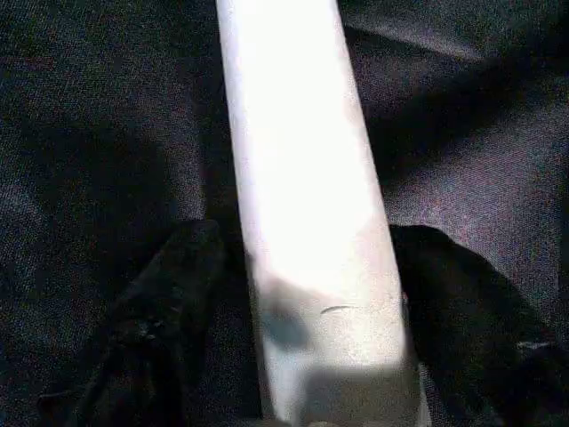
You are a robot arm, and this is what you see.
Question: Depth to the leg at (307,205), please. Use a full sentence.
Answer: The leg at (307,205) appears at a camera distance of 0.079 m.

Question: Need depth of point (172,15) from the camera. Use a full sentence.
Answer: From the lens, point (172,15) is about 0.111 m away.

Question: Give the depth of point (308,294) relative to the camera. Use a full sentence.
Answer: The distance between the lens and point (308,294) is 0.075 m.

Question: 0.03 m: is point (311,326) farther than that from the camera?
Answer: Yes.

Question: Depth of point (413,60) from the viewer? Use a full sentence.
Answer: From the lens, point (413,60) is about 0.115 m away.

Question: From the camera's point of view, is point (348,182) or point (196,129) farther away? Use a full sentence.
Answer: In terms of distance to the camera, between point (196,129) and point (348,182) the larger belongs to point (196,129).

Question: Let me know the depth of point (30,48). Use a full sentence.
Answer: From the lens, point (30,48) is about 0.105 m away.

